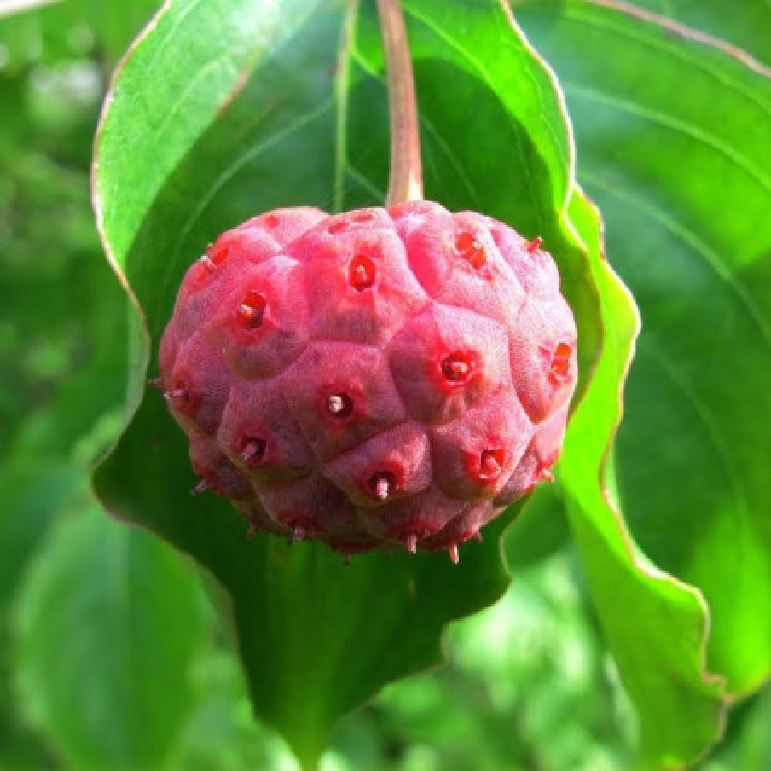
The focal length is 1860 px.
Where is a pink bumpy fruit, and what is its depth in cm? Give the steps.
Location: (372, 372)
Opposite edges: (161, 372), (573, 372)
Apparent size = 573 - 161 = 412 px
Real size ~ 2.1 cm
Depth = focal length * real size / apparent size = 1860 * 2.1 / 412 = 9.5 cm
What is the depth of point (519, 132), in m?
0.106
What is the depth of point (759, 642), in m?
0.128
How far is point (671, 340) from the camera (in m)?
0.124
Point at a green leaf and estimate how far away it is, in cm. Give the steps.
Location: (621, 572)
Opposite edges: (570, 203), (678, 766)
Apparent size = sqrt((678 - 570)**2 + (766 - 203)**2) = 573 px
Real size ~ 3.4 cm
Depth = focal length * real size / apparent size = 1860 * 3.4 / 573 = 11.0 cm
